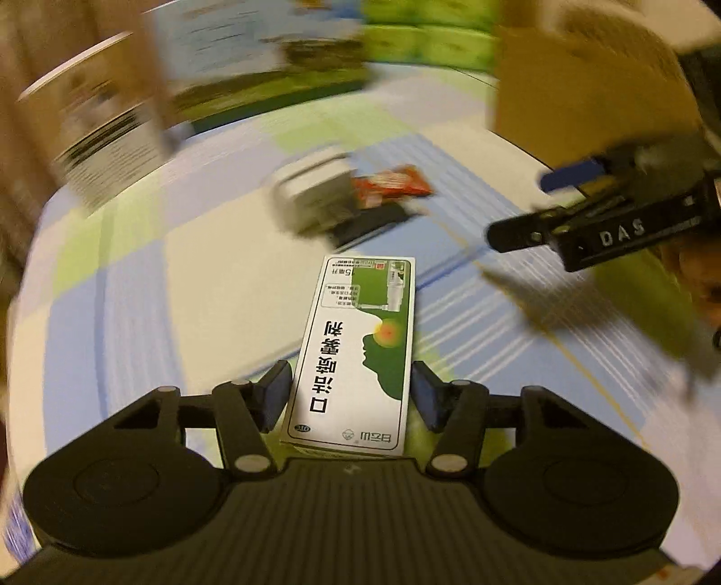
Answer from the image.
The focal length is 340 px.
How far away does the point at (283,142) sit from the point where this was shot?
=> The point at (283,142) sits about 35.0cm away.
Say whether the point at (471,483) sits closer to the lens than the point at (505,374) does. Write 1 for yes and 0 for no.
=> 1
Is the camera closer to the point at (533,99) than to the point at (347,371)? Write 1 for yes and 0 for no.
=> 0
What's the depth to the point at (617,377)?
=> I'd say 16.2cm.
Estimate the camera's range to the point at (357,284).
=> 17.6cm from the camera.
